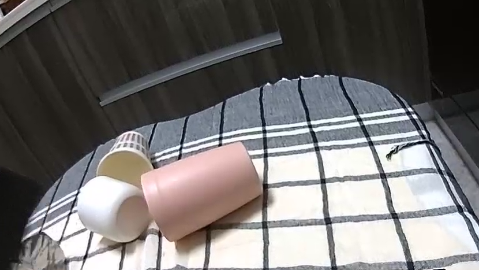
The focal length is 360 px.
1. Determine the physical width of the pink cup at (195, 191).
Maybe 0.064 m.
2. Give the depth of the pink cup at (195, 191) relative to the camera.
Maybe 0.312 m.
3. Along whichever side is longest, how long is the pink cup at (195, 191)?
around 0.104 m
